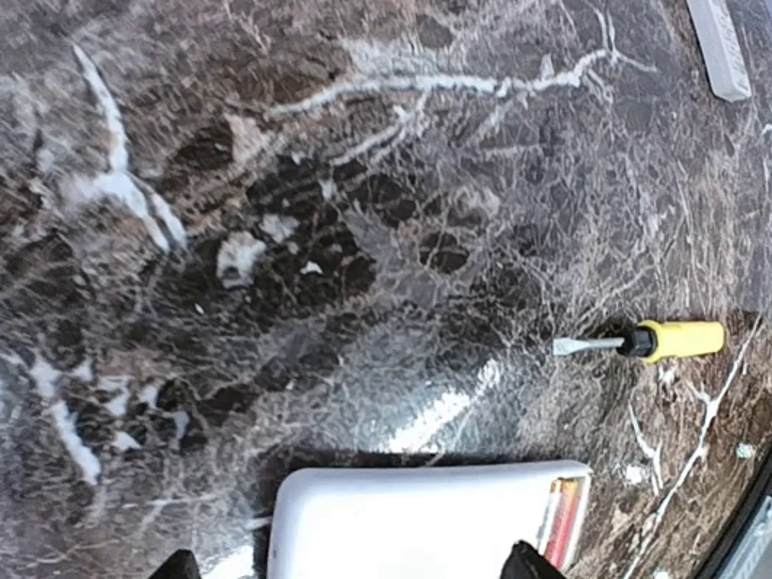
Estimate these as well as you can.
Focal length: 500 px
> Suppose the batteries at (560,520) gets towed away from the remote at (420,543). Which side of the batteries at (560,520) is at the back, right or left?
left
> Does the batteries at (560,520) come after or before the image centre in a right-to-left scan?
before
